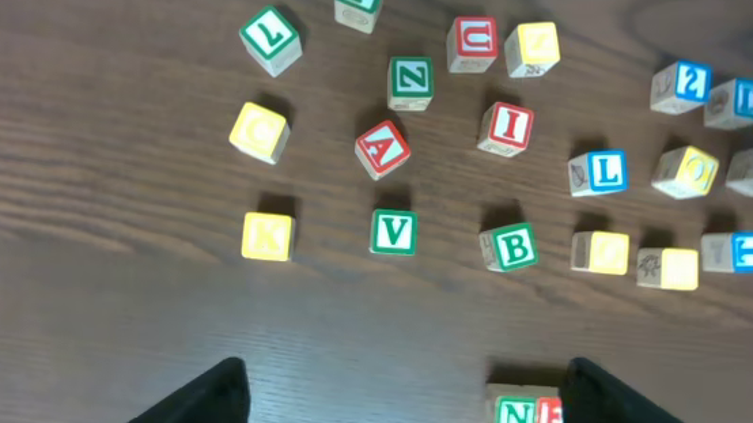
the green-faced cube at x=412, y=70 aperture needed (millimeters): 33
